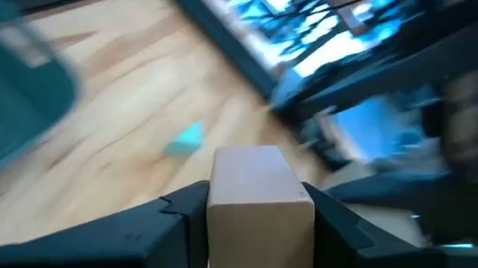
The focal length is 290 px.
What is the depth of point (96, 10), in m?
0.397
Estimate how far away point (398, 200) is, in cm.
13.1
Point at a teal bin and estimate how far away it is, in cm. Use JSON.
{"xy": [4, 85], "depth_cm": 26.4}
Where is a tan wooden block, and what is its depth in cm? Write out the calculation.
Position in the image: (260, 212)
Endpoints: (207, 219), (314, 219)
Span in the image = 314 - 207 = 107 px
Actual span ≈ 2.9 cm
Depth = focal length × actual span / span in the image = 290 × 2.9 / 107 = 7.9 cm
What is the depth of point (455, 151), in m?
0.143
